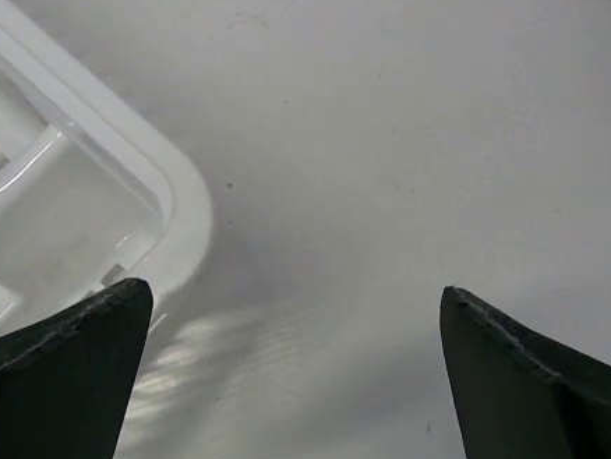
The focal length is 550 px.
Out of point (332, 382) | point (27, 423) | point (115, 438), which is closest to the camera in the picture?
point (27, 423)

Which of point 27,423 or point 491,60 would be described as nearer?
point 27,423

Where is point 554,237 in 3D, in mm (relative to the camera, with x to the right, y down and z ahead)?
(148, 5, 322)

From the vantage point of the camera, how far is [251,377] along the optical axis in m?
0.30

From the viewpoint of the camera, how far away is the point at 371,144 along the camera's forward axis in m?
0.34

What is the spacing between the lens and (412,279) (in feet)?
1.03

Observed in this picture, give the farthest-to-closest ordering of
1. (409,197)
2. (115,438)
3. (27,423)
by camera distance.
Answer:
(409,197)
(115,438)
(27,423)

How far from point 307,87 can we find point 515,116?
132 mm

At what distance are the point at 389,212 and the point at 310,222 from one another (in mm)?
47

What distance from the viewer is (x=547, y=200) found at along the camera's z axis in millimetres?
328

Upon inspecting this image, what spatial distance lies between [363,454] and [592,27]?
0.31 m

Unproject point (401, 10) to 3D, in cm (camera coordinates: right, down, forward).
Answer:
(6.3, -14.4, 36.0)

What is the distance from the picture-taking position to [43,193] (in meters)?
0.23

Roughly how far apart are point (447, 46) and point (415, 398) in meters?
0.22

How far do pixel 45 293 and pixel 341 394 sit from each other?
0.551ft

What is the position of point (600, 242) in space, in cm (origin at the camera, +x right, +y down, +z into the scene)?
(17.6, 0.7, 32.1)

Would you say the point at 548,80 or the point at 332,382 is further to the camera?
the point at 548,80

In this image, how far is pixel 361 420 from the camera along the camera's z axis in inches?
11.61

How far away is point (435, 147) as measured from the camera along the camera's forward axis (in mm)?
336

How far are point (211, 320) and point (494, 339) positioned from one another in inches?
8.85

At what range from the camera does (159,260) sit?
17.1cm

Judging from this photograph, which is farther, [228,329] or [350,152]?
[350,152]

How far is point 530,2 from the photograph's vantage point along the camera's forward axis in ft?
1.19
